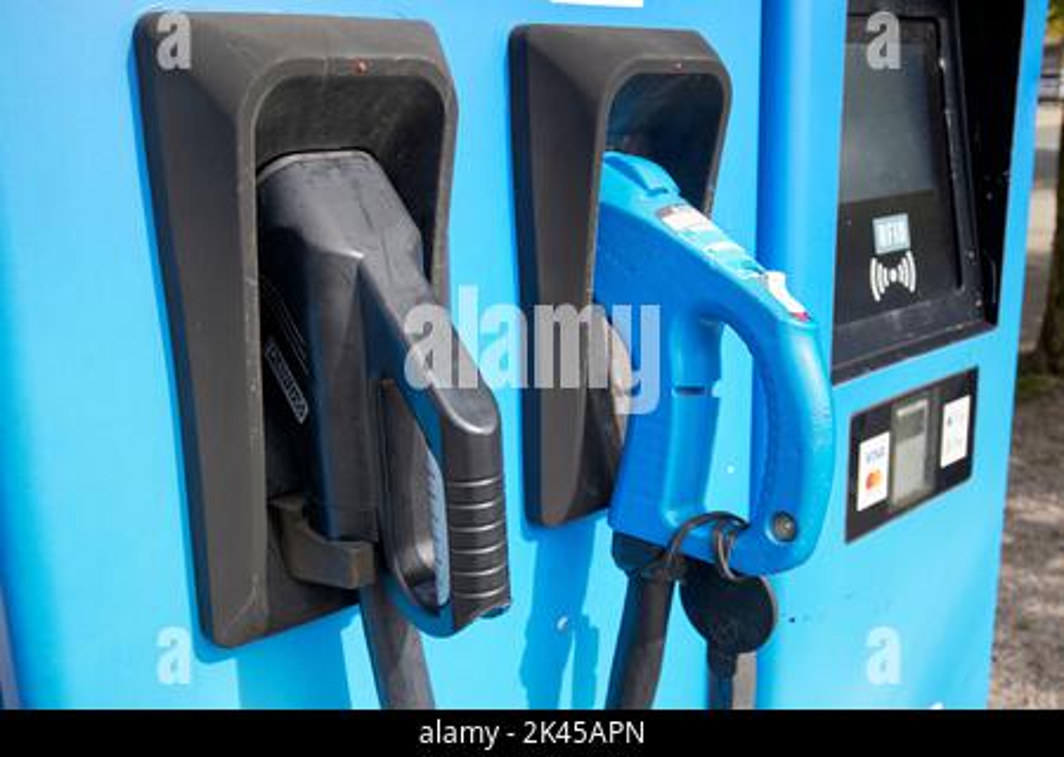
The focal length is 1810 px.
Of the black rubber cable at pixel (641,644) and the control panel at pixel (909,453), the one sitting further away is the control panel.
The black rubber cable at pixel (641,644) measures 2.7 centimeters across.
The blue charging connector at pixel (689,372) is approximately 11.5 centimeters in width.
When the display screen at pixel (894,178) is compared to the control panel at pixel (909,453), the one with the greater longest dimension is the display screen.
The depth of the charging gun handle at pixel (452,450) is 85.2 centimeters.
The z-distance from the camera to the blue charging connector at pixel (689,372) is 102.8 centimeters.
